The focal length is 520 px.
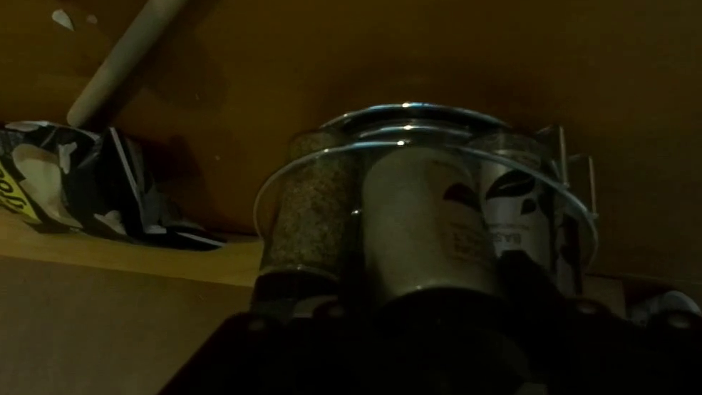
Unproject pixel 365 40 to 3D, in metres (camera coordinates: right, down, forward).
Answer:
(0.006, -0.067, 0.225)

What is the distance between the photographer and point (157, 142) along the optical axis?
1.038 ft

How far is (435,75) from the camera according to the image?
0.235 meters

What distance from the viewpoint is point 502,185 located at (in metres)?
0.204

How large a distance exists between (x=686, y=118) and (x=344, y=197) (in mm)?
153

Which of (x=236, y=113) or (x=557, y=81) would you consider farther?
(x=236, y=113)

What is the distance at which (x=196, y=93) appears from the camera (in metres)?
0.271

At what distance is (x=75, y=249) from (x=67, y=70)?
0.615 feet

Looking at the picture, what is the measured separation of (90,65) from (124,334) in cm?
19.8

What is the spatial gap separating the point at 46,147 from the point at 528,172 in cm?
25.0

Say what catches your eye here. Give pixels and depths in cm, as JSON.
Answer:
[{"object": "white-labelled jar", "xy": [515, 203], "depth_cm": 20.0}, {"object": "held jar", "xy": [423, 224], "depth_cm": 16.4}]

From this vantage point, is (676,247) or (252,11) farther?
(676,247)

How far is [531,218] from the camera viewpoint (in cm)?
19.9

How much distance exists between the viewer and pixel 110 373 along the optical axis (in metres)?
0.356

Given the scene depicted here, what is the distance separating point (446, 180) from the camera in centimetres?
18.2

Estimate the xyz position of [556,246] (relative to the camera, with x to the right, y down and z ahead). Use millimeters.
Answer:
(81, 19, 208)

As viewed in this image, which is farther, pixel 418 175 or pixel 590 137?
pixel 590 137

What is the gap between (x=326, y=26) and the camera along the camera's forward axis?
222 mm
